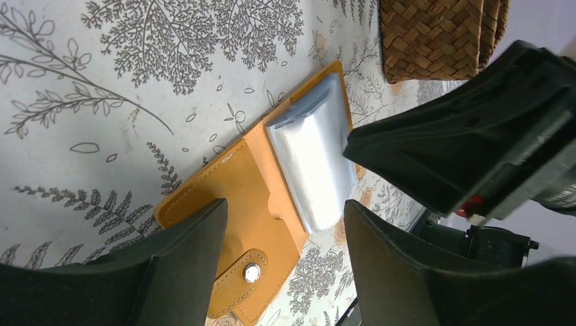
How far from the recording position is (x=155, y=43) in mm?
114

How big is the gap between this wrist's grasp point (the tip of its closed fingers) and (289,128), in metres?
0.04

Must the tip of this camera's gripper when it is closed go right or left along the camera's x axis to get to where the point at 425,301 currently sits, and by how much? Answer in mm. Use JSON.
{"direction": "right", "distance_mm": 31}

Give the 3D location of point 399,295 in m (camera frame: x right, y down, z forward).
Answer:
(0.029, 0.034, 0.077)

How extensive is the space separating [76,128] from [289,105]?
0.366 ft

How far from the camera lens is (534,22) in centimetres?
53.8

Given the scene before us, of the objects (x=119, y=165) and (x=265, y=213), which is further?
(x=265, y=213)

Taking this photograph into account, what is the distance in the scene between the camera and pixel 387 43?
0.868ft

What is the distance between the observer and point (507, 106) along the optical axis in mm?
150

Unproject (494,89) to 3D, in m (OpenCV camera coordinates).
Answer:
(0.125, -0.047, 0.176)

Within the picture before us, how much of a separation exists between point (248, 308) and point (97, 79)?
146mm

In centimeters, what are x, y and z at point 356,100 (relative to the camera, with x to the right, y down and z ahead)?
(5.8, -5.7, 25.2)

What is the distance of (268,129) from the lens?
0.17 m

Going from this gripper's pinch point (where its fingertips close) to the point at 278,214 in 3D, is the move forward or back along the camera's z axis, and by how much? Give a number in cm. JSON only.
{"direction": "forward", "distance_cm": 4.1}

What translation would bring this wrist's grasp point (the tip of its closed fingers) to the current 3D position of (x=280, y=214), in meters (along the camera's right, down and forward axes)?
(-0.003, 0.013, 0.043)

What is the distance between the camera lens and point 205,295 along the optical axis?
114mm

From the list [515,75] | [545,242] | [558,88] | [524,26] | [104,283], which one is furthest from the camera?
[545,242]

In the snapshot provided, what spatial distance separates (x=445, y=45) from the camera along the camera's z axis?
0.783ft

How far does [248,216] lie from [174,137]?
0.211 ft

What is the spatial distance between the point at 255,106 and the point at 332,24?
0.10m

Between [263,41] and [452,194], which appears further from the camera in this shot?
[452,194]

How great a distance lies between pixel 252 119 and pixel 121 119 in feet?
0.22

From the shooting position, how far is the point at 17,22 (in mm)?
84

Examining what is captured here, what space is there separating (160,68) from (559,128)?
0.20m

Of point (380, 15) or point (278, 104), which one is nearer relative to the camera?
point (278, 104)

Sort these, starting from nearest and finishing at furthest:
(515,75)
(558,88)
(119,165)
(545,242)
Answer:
(119,165)
(558,88)
(515,75)
(545,242)

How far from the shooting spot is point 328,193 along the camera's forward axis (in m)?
0.20
